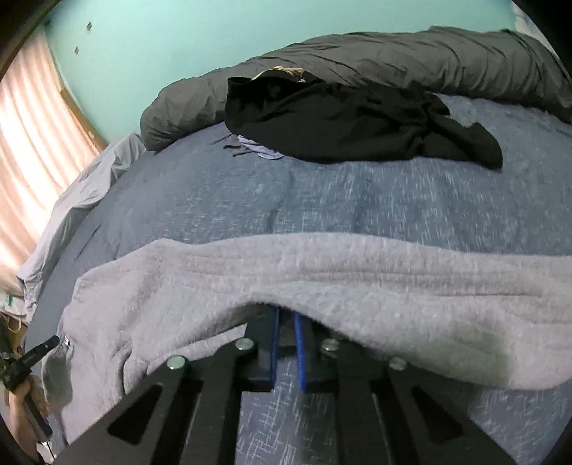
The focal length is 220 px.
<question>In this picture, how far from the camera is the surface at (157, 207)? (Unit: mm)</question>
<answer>422</answer>
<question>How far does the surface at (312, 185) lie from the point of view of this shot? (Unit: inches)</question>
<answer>11.5</answer>
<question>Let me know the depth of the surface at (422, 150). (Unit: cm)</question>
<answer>25.3</answer>
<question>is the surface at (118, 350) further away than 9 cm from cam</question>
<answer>yes</answer>
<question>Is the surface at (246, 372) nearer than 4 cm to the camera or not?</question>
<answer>no</answer>
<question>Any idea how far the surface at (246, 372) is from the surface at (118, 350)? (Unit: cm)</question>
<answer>23.3</answer>
